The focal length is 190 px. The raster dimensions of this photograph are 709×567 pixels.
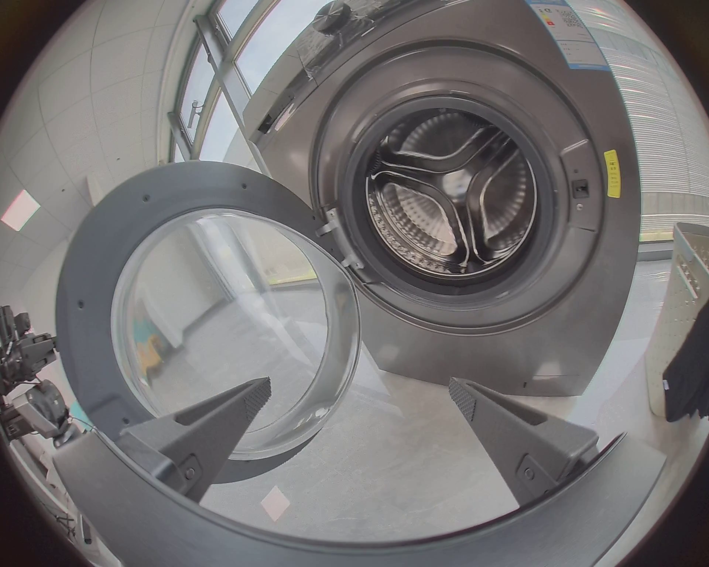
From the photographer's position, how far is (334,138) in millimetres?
249

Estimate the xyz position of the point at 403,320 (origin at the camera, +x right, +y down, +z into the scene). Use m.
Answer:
(0.103, 0.079, 0.393)

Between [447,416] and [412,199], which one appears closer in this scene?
[447,416]

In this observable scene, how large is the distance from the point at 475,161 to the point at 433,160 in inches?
4.27

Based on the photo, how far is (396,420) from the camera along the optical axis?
448mm

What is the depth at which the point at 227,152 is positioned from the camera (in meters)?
1.370

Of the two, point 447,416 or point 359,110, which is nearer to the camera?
point 359,110

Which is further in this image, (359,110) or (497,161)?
(497,161)

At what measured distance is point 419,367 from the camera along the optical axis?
0.472m

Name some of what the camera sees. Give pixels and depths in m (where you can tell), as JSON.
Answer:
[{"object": "door", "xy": [95, 309]}, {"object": "drum", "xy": [451, 198], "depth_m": 0.455}]

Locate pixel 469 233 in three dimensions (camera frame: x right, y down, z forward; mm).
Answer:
(322, -141, 483)

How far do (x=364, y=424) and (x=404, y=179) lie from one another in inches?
28.13

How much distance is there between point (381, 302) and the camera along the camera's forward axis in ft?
1.330

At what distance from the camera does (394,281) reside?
360 millimetres

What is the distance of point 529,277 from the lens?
8.38 inches

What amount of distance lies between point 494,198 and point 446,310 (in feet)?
1.063

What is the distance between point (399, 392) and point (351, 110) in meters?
0.663

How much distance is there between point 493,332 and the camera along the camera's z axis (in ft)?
0.951
